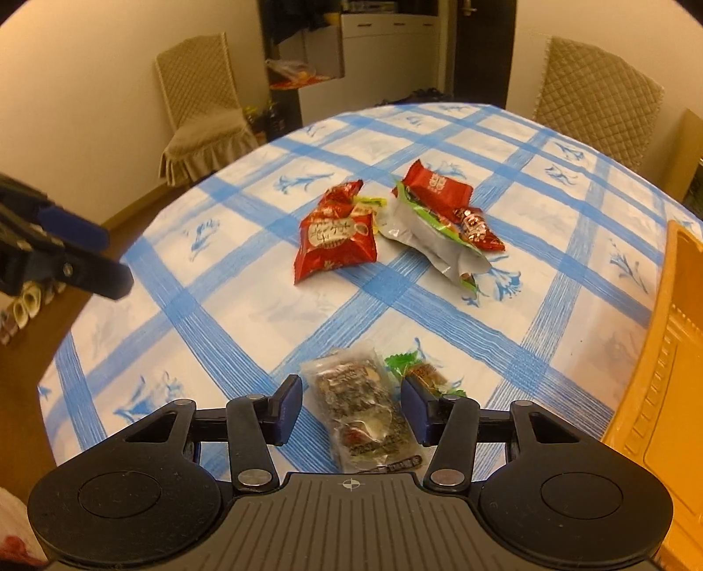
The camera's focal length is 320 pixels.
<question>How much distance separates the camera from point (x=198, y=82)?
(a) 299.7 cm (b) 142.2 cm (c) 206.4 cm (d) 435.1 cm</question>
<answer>b</answer>
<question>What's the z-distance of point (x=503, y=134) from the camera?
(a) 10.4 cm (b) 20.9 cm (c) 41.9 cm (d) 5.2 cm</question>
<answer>c</answer>
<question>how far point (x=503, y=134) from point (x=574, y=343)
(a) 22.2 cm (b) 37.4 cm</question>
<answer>b</answer>
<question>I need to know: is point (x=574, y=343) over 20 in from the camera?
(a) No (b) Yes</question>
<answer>a</answer>
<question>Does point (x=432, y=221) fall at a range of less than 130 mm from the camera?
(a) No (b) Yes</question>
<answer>a</answer>
